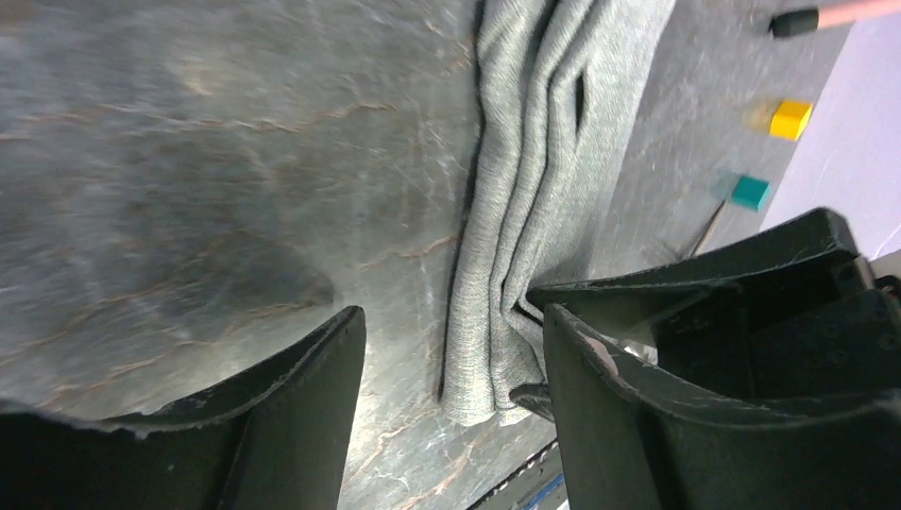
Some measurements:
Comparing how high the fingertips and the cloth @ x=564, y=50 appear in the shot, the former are lower.
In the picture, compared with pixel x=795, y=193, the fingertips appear lower.
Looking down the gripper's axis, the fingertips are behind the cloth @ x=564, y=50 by 69 mm.
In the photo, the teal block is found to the right of the gripper.
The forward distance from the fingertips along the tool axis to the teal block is 258 mm.
